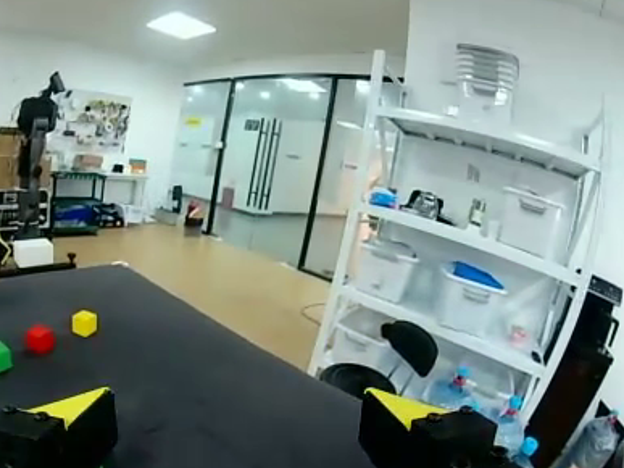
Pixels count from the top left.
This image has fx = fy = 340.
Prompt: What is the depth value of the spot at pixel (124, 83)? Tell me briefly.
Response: 3.85m or so.

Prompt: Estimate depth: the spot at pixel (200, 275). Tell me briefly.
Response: I'd say 2.97m.

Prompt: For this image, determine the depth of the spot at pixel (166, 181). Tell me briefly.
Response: Close to 4.76m.

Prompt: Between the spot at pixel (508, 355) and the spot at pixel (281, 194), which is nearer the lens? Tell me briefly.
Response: The spot at pixel (508, 355) is in front.

